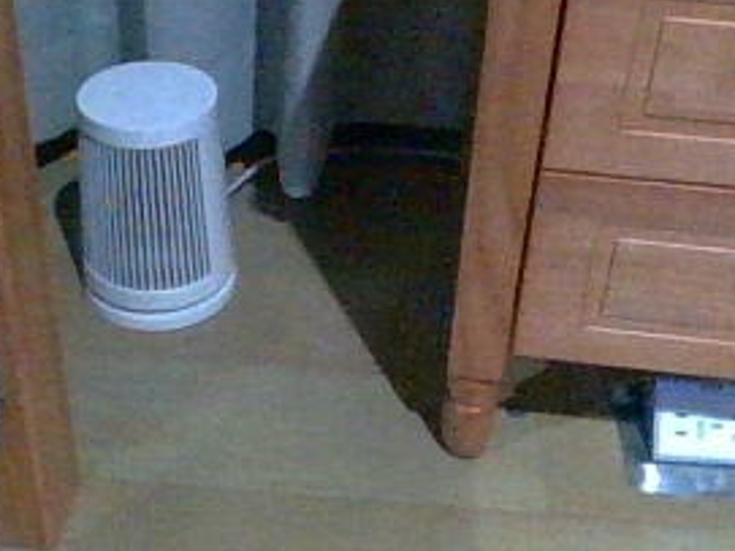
### How far apart, point to point, are the small white ribbed appliance at pixel (153, 194) and the floor power socket at pixel (706, 438) in centimeters?
about 43.5 centimeters

### The point at (315, 451) and the point at (663, 210): which one is nearer to the camera?
the point at (663, 210)

### what is distance of the floor power socket at pixel (706, 438) to the camera
I need it in centimeters.
about 75.6 centimeters

### What's the camera's distance to the small white ribbed appliance at pixel (153, 194) in centimeters?
about 82.5 centimeters

### Now determine: the point at (511, 118) or the point at (695, 451), which is farther from the camera?
the point at (695, 451)

### Say the depth of the point at (88, 457). I need it in centimeters.
about 76.7 centimeters

### Looking at this photo, what's the depth of the point at (310, 468) in centimeters?
about 77.6 centimeters

### What is the distance between the camera and the point at (497, 438) in centimeters?
about 79.8 centimeters

